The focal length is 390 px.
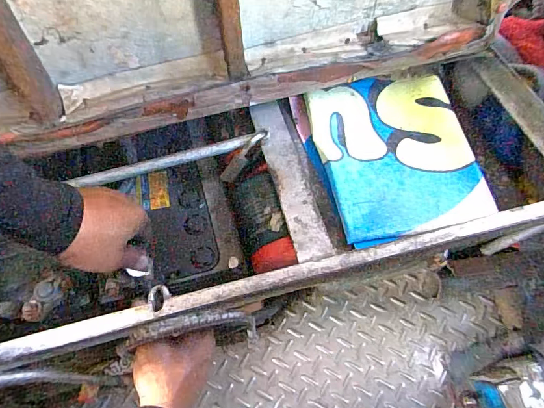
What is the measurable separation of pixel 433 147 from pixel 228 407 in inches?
17.84

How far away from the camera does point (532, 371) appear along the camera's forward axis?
49.1 cm

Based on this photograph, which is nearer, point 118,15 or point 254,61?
point 118,15

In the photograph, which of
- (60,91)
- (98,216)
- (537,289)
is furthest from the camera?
(537,289)

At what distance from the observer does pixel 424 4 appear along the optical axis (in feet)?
1.57

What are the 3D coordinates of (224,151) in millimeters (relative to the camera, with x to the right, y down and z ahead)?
(-56, -62, 466)

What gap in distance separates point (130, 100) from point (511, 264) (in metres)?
0.57

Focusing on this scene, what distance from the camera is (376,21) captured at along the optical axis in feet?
1.57

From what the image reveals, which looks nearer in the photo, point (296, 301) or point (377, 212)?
point (377, 212)

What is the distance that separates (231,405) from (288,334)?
0.12 m

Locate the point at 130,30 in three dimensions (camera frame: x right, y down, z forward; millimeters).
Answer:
(-147, -181, 407)

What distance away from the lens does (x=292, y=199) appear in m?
0.43

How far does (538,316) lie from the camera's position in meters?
0.55

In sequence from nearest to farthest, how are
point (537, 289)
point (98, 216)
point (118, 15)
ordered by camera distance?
point (98, 216), point (118, 15), point (537, 289)

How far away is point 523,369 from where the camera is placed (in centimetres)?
49.7

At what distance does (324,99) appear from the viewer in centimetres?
54.0

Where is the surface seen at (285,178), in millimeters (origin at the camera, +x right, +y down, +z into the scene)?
(16, -29, 448)

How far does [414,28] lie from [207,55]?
261 millimetres

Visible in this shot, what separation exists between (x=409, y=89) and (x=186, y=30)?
312mm

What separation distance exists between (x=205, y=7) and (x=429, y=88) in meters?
0.32

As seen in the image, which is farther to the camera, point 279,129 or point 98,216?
point 279,129

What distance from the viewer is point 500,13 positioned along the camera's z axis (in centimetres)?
47.8

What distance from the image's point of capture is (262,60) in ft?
1.54
